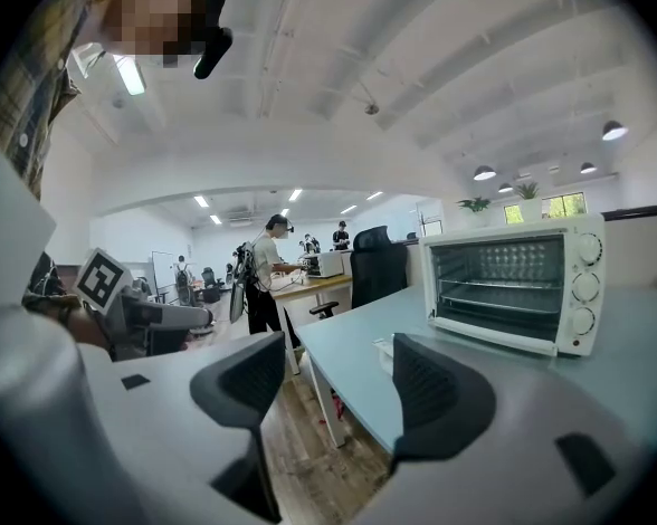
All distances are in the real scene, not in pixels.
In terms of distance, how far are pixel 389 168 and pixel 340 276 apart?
2896 millimetres

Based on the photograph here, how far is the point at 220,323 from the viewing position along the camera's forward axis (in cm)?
279.0

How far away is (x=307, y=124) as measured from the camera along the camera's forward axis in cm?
252.5

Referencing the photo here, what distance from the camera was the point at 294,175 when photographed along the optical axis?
2541 millimetres

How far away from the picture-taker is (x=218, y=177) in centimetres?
209.2

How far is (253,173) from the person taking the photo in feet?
7.513

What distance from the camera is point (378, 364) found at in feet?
1.135

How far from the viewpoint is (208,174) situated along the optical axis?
79.94 inches

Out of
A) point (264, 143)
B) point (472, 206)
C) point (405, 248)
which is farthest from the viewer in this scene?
point (264, 143)

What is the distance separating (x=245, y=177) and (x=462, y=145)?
475.1 cm

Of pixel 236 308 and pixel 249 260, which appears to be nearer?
pixel 249 260

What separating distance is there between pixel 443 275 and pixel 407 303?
0.881ft

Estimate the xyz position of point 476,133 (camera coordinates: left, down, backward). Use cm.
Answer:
(-322.8, -282.2, -232.9)

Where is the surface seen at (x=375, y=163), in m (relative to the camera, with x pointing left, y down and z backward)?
(-0.970, -2.049, -3.089)

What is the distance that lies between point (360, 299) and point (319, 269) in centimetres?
63.5

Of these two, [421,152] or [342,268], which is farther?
[421,152]

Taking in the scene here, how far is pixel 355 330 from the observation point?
541mm
